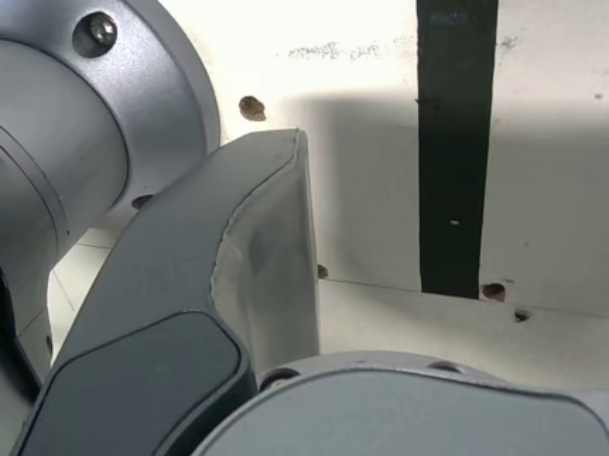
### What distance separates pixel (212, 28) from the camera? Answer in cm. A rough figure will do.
16 centimetres

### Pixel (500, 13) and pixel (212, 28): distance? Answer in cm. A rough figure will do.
8 centimetres

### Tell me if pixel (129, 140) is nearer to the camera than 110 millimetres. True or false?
false

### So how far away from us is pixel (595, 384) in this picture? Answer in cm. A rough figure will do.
21 centimetres

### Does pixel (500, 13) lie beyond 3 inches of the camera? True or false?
true

